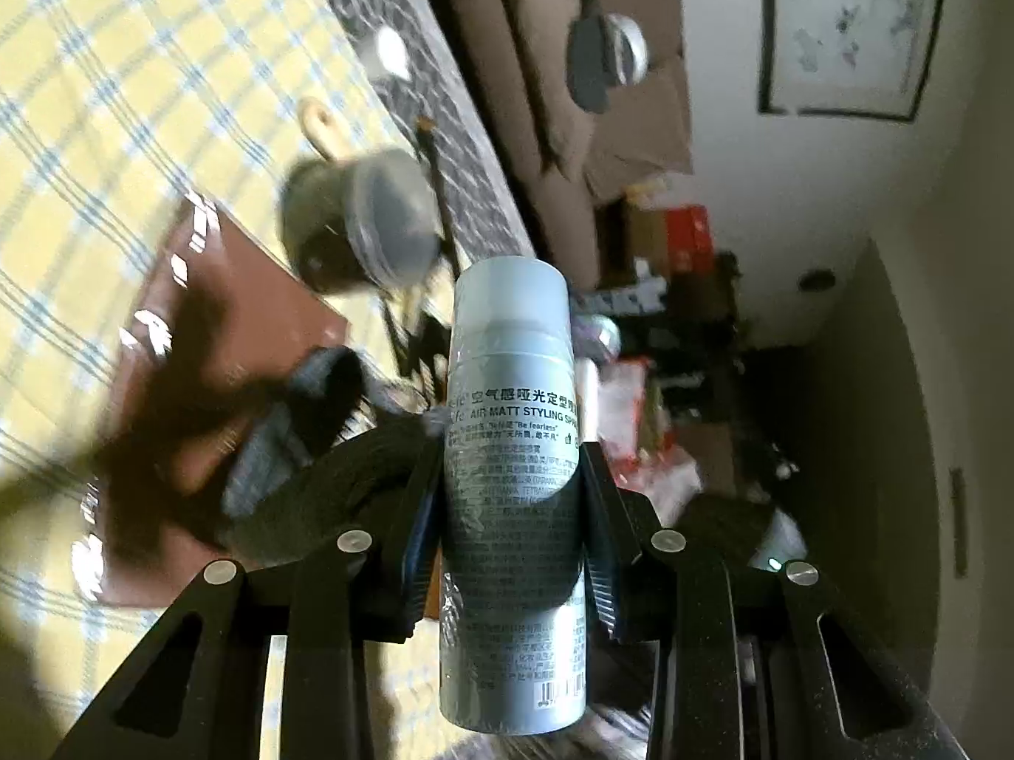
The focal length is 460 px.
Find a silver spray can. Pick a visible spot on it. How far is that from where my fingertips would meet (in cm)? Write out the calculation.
Where the fingertips would meet: at (508, 458), depth ≈ 13.1 cm
Silver spray can: at (511, 611), depth ≈ 8.4 cm
Forward = object depth − fingertip depth = 8.4 − 13.1 = -4.7 cm
Right of the fingertips ≈ 0.1 cm
Down from the fingertips ≈ 2.2 cm
Straight-line distance = √(forward² + right² + down²) = √((-4.7)² + 0.1² + 2.2²) = 5.2 cm
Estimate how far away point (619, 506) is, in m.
0.091
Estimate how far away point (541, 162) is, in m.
1.131
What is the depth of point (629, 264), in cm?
175.9
